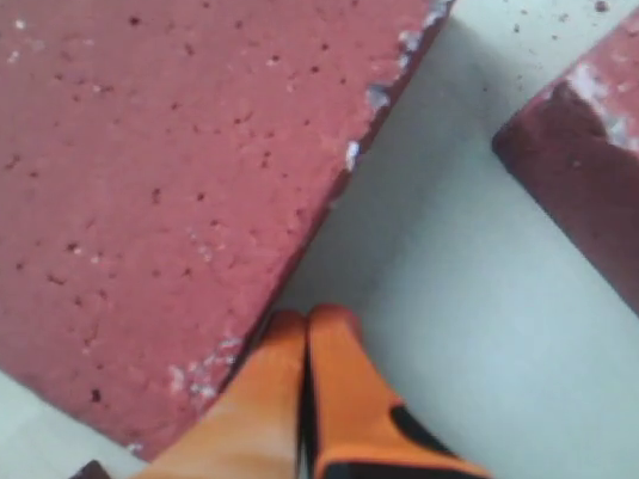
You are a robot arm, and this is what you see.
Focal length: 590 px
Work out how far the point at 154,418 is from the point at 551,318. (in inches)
Estimated: 3.7 in.
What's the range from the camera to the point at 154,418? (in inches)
Roughly 3.9 in from the viewpoint.
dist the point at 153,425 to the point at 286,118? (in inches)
Best guess: 2.2 in.
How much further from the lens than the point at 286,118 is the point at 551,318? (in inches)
Depth difference is 1.8 in.
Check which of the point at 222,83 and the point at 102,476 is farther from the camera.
The point at 102,476 is the more distant one.
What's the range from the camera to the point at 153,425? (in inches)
About 3.9 in from the camera.
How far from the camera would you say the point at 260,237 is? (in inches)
Estimated at 3.9 in.
